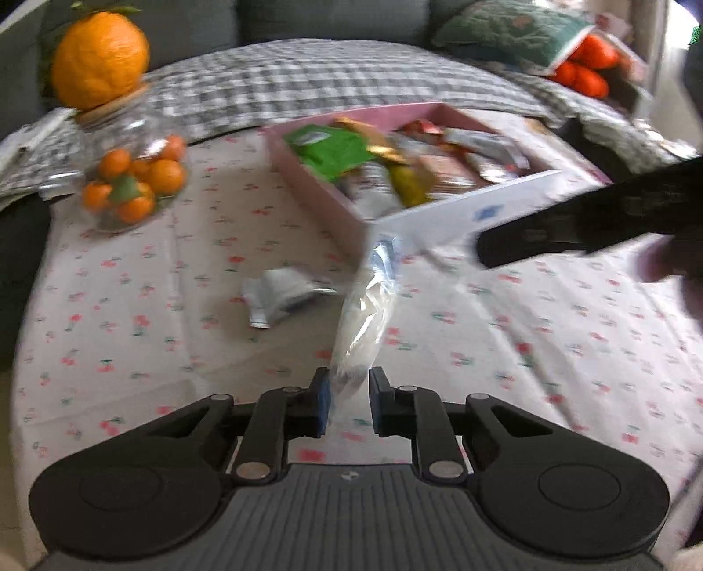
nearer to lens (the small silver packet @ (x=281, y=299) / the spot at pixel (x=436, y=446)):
the spot at pixel (x=436, y=446)
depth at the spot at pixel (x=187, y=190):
30.4 centimeters
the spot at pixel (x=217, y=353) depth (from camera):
19.1 centimeters
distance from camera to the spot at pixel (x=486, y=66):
67.1 centimeters
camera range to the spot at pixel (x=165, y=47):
53.7 centimeters
